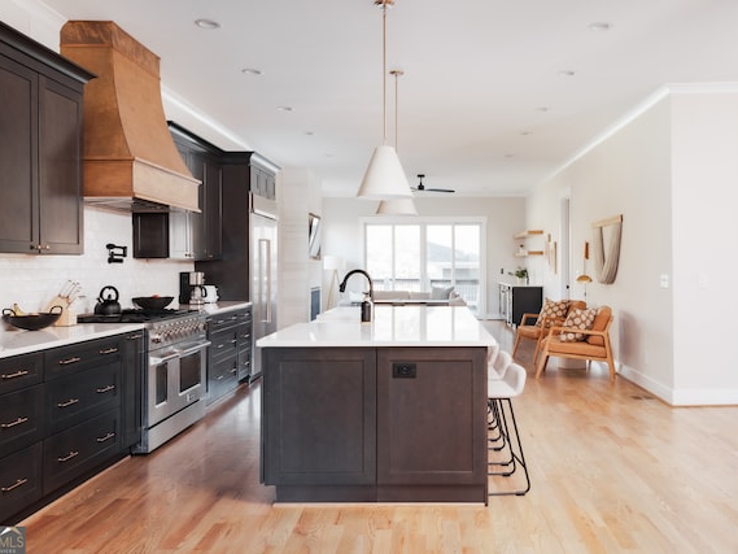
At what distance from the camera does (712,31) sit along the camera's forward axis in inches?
163

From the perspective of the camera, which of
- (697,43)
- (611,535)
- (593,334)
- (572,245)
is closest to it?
(611,535)

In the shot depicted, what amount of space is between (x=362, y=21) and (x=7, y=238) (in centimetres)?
247

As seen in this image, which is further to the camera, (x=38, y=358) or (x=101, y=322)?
(x=101, y=322)

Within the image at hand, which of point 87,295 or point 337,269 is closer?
point 87,295

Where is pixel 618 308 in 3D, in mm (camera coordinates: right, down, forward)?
(2830, 354, 6948)

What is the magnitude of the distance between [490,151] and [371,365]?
5.92 metres

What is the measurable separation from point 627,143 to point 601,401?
2.85 meters

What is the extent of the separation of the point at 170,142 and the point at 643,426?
431cm

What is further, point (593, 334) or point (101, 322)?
point (593, 334)

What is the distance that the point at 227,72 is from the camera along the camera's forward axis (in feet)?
16.1

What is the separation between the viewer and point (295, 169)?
955cm

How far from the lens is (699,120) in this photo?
544 cm

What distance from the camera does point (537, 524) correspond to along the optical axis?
2.97 metres

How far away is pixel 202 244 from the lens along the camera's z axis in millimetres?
6010

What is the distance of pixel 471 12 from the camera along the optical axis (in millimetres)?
3784

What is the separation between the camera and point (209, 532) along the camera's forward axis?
2.86 meters

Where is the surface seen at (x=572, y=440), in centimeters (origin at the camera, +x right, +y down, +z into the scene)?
(147, 118, 439)

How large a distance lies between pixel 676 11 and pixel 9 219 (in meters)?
4.06

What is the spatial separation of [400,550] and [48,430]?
1.88m

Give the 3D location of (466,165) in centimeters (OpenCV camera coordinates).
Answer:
(154, -177, 964)

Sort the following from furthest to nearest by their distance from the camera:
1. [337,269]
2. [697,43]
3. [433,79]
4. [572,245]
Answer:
[337,269] > [572,245] > [433,79] > [697,43]

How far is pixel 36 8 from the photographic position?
370 centimetres
